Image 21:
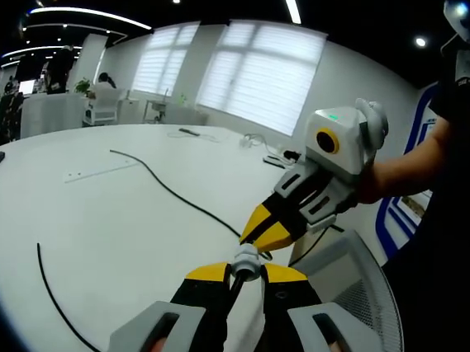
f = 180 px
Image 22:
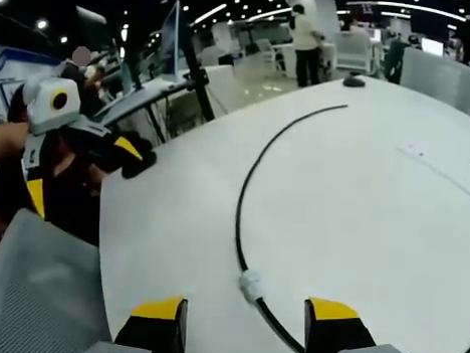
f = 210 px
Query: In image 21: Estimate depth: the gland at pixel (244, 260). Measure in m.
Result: 0.11
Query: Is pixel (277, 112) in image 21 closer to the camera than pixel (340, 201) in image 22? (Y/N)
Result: N
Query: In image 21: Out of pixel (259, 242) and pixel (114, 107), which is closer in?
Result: pixel (259, 242)
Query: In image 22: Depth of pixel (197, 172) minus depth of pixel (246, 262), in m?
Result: 0.18
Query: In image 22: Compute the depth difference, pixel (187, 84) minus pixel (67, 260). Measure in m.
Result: 0.32
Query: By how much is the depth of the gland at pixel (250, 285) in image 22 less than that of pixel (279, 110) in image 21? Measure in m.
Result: 2.14
